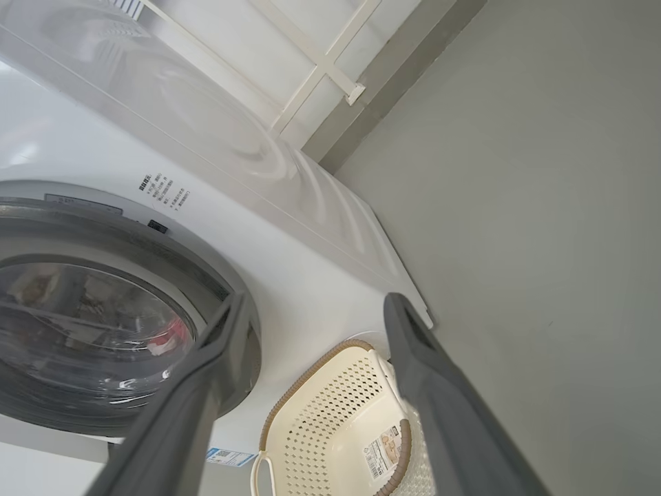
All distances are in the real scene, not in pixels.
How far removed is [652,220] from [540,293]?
0.155 metres

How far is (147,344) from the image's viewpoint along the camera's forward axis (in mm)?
596

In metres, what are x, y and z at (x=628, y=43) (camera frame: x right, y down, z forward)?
(0.494, -0.339, 0.572)

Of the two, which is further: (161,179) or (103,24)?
(103,24)

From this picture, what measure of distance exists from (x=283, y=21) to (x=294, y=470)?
3.601ft

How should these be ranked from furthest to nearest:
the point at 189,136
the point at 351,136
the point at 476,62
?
the point at 351,136 → the point at 476,62 → the point at 189,136

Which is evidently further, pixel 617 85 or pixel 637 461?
pixel 617 85

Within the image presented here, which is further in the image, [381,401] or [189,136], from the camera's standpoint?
[381,401]

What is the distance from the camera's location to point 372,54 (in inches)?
46.98

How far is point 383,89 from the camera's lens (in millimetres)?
1042

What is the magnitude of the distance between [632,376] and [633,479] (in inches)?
4.08

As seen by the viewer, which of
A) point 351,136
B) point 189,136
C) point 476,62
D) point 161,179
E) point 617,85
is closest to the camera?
point 161,179

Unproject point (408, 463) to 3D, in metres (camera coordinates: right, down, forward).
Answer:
(0.086, 0.239, 0.379)

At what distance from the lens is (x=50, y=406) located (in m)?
0.518

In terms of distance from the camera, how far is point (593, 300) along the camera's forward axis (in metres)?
0.448

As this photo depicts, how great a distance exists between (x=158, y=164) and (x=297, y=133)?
0.964m

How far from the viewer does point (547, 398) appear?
1.429 feet

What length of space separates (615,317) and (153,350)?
0.691 metres

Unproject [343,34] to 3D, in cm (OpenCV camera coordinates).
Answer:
(3.9, -64.5, 102.0)

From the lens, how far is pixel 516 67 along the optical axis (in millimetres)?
751

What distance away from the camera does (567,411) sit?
0.414 m

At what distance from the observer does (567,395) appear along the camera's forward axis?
0.422m

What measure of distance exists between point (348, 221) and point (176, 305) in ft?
1.151
